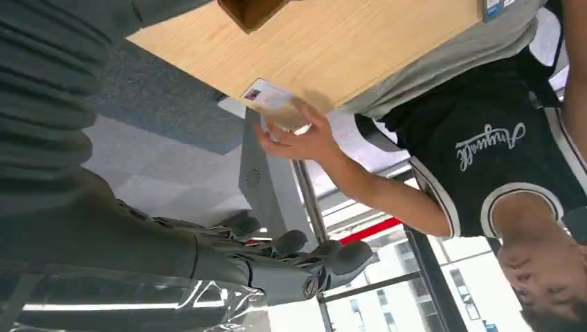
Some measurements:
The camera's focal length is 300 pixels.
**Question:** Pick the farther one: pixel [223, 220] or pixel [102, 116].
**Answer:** pixel [223, 220]

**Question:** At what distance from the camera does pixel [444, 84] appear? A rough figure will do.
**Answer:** 0.7 m

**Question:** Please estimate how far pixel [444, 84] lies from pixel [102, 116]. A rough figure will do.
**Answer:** 1.6 m

